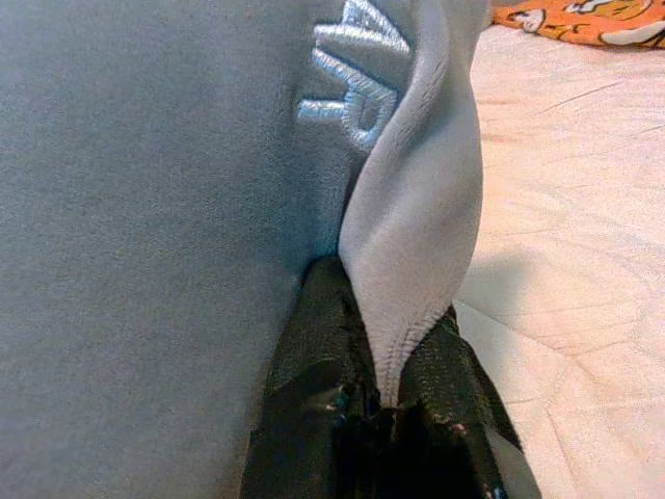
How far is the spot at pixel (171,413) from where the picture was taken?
0.073 metres

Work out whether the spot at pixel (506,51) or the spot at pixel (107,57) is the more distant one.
the spot at pixel (506,51)

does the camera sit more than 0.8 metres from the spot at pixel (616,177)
no

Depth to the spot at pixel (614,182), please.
0.403 metres

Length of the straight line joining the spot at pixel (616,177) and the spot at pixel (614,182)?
0.011 metres

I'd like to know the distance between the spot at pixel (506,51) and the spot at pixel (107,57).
0.927 metres

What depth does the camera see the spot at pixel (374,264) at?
0.074 metres

